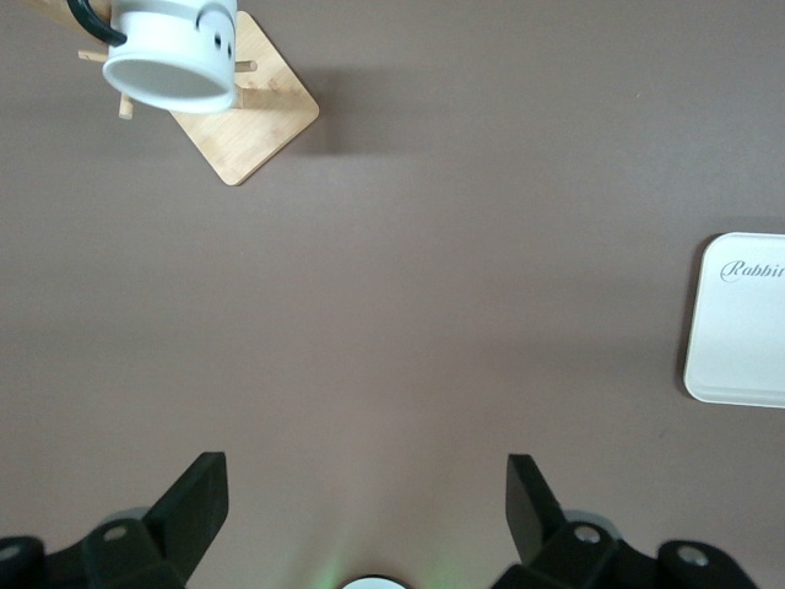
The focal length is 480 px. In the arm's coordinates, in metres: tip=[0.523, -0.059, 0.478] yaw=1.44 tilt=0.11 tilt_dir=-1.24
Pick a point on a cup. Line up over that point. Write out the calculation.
Cup: pixel (173, 49)
Going straight down, the gripper lands at: (425, 296)
Gap right in the picture ≈ -0.156 m
Gap up in the picture ≈ 0.212 m
Picture right, in the arm's axes = (cos(yaw), sin(yaw)) = (cos(1.44), sin(1.44)) = (0.130, 0.991)
Picture up, in the arm's axes = (-sin(yaw), cos(yaw)) = (-0.991, 0.130)
Move = gap right × picture right + gap up × picture up = -0.156 × (0.130, 0.991) + 0.212 × (-0.991, 0.130) = (-0.230, -0.127) m
Goal = tip + move = (0.523, -0.059) + (-0.230, -0.127) = (0.293, -0.186) m
Distance to move = √((-0.230)² + (-0.127)²) = 0.263 m
Lined up to begin with (within 0.02 m)? 0.263 ≥ 0.02, so no
